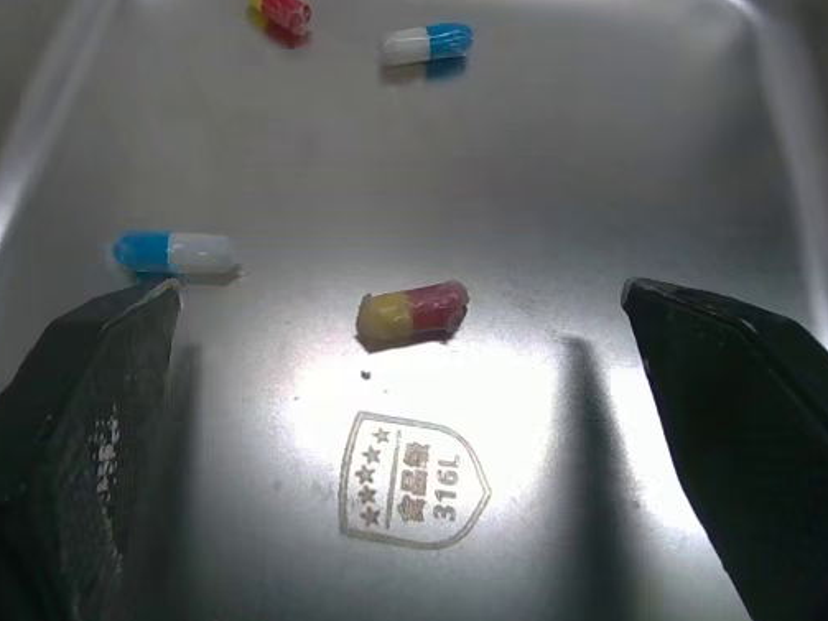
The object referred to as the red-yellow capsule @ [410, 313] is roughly 0.8 in long.
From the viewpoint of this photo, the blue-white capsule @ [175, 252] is 4.7 in away.
